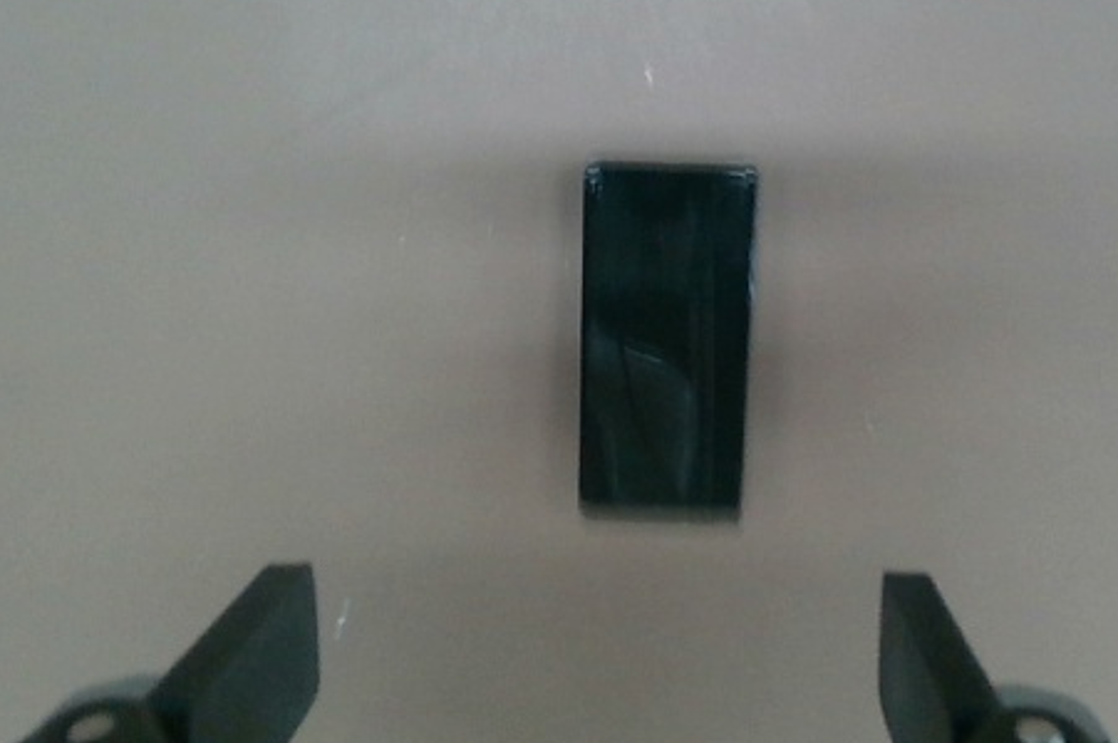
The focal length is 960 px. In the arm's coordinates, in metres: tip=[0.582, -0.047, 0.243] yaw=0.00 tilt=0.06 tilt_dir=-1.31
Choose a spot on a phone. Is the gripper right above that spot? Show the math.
Phone: at (665, 338)
Going straight down, the gripper lands at: (629, 289)
Gap right in the picture ≈ 0.015 m
Gap up in the picture ≈ -0.021 m
Picture right, in the arm's axes = (cos(yaw), sin(yaw)) = (cos(0.00), sin(0.00)) = (1.000, 0.000)
Picture up, in the arm's axes = (-sin(yaw), cos(yaw)) = (0.000, 1.000)
Move = gap right × picture right + gap up × picture up = 0.015 × (1.000, 0.000) + (-0.021) × (0.000, 1.000) = (0.015, -0.021) m
New position = tip + move = (0.582, -0.047) + (0.015, -0.021) = (0.597, -0.068) m
Length of the move = √(0.015² + (-0.021)²) = 0.026 m
Lined up (within 0.02 m)? 0.026 ≥ 0.02, so no
